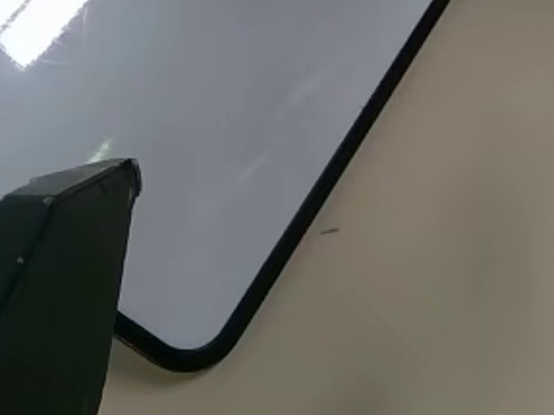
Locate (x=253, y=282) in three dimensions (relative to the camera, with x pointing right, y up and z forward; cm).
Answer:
(-0.5, -1.7, 17.1)

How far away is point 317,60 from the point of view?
0.181 metres

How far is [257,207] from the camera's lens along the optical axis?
0.173 meters

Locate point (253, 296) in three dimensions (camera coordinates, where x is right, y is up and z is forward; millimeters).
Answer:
(-5, -19, 170)

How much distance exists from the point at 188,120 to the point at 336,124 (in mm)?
37

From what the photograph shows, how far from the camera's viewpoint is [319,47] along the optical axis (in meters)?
0.182

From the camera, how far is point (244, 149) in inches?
6.82

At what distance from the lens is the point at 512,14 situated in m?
0.201

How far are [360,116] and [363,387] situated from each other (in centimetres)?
6.3

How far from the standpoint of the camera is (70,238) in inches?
3.14

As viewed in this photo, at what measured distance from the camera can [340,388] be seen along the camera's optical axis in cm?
17.5

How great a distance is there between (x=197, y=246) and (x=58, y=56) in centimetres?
5.0

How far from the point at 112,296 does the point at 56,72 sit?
0.077m

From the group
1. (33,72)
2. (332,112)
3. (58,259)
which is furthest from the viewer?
(332,112)

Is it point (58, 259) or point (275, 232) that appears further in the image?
point (275, 232)

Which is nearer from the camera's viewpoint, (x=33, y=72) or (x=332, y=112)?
(x=33, y=72)

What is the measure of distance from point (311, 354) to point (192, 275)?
0.033 m

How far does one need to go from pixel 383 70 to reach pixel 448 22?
0.084 ft

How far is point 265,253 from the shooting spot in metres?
0.173

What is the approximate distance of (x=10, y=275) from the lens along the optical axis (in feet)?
0.223

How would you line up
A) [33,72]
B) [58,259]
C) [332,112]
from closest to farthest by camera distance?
[58,259] → [33,72] → [332,112]

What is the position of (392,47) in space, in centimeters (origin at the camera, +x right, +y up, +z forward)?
(2.9, 4.1, 18.9)

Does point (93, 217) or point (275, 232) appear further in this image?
point (275, 232)
